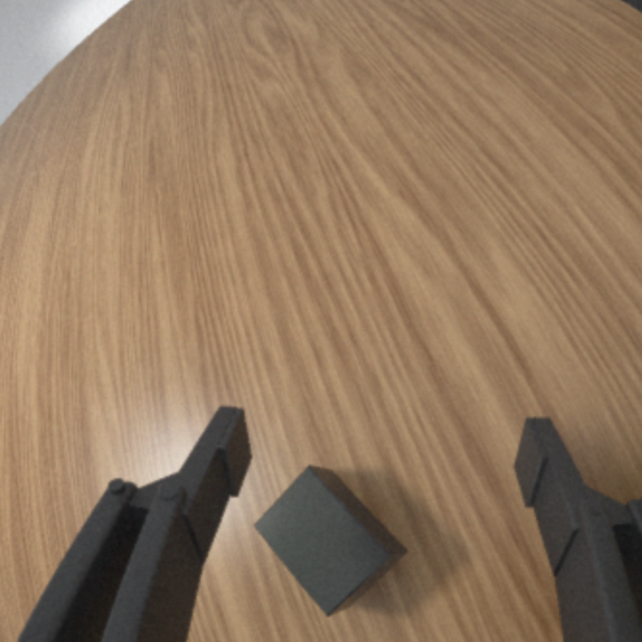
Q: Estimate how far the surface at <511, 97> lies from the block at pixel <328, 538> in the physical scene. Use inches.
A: approx. 10 in
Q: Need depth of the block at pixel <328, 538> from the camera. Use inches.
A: approx. 6 in
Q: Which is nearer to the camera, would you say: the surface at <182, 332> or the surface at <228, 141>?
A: the surface at <182, 332>
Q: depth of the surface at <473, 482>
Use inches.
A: approx. 7 in
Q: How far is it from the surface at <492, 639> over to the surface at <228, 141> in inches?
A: approx. 14 in
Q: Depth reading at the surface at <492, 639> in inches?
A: approx. 6 in
